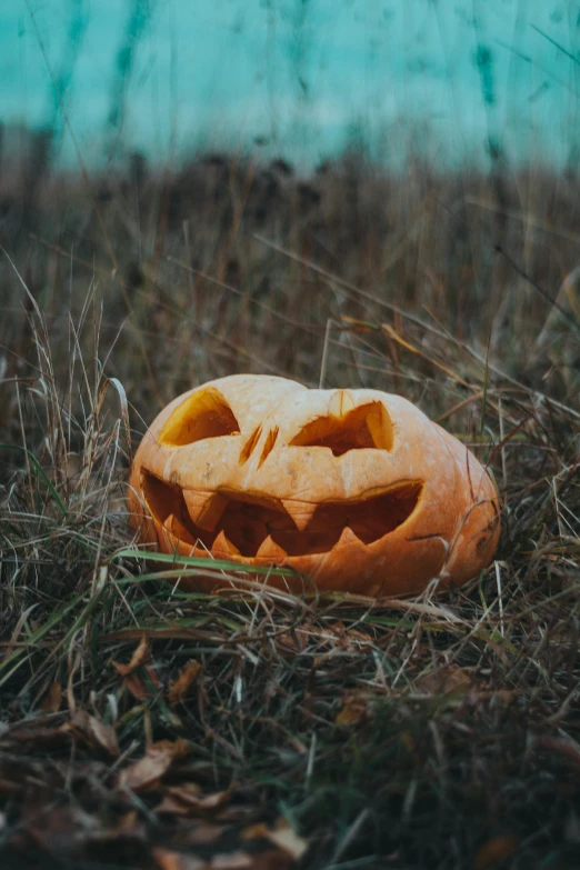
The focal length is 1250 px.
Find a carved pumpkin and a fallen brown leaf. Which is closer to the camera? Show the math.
Carved pumpkin: at (312, 488), depth ≈ 97.7 cm
Fallen brown leaf: at (190, 800), depth ≈ 82.2 cm
Depths: 82.2 < 97.7
Answer: fallen brown leaf
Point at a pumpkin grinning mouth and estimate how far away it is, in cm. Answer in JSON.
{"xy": [277, 519], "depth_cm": 104.6}
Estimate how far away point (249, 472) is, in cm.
98.7
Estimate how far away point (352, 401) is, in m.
1.037
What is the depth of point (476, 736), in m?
0.856
